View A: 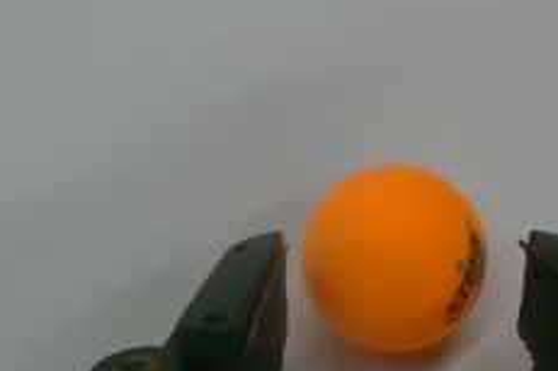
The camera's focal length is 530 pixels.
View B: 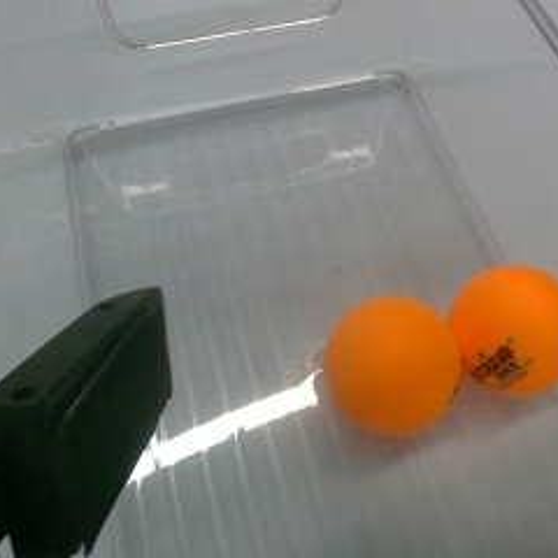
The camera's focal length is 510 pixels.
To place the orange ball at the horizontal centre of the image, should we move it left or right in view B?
left

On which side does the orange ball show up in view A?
right

